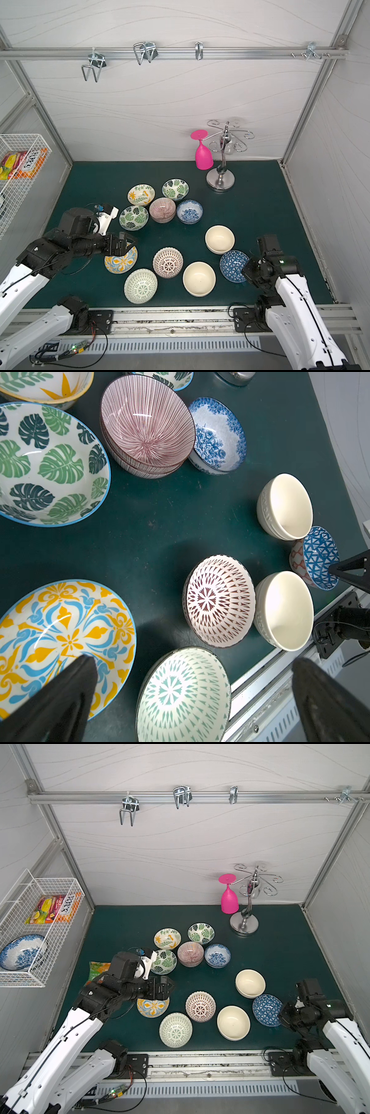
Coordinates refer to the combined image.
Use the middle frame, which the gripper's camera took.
how far sideways is the yellow bowl at (x=54, y=637) from the tool tip
Tell me briefly. 0.147 m left, approximately.
How far forward along the approach axis does the yellow bowl at (x=54, y=637) sit relative to the gripper's fingertips? Tell me briefly. Something like 0.095 m.
